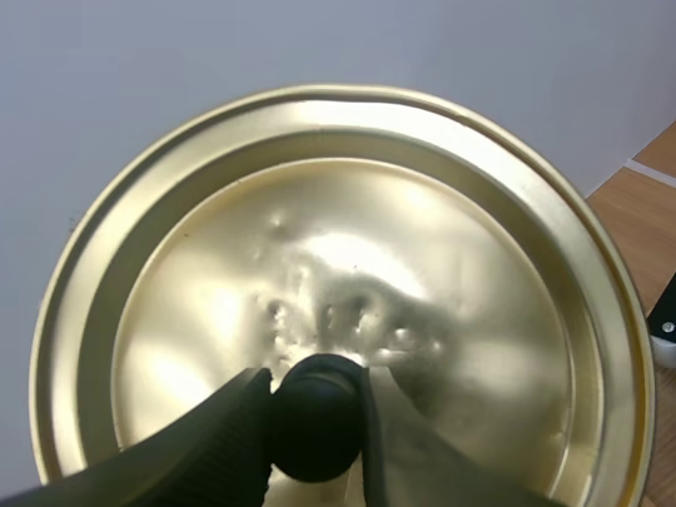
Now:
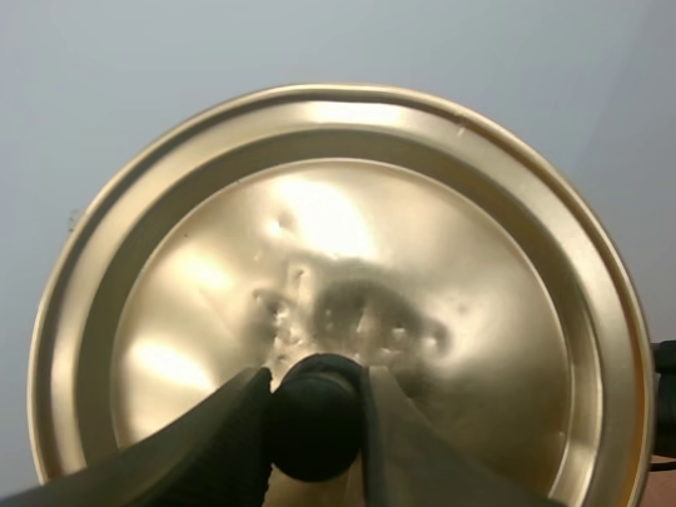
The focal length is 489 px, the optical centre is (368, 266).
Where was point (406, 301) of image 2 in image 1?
moved
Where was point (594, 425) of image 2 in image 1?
moved
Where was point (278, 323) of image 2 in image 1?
moved
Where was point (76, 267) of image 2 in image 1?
moved
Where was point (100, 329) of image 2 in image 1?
moved
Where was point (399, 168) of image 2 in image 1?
moved
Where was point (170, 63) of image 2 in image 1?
out of view
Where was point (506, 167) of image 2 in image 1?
moved
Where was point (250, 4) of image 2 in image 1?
out of view
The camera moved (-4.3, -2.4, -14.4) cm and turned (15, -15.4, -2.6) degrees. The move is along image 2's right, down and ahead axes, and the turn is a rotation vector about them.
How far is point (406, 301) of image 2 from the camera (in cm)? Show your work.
Same point in image 1: it moved, so can't triangulate
Depth by eye ≈ 14.3 cm
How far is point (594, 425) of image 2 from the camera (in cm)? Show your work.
Same point in image 1: it moved, so can't triangulate
Depth by eye ≈ 13.2 cm
